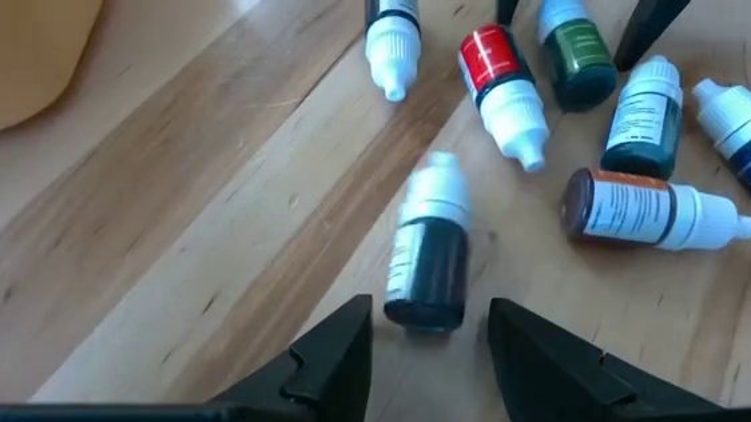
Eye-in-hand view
If the jaws kept going straight ahead, would they pass within 4.2 centimetres of the white cap at [393, 47]? Answer in JSON.
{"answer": false}
Along the direction of approach, how far does the white cap at [393, 47] lie ahead of the tips, in centimeters? A rough figure will do. Answer in JSON.
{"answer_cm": 5}
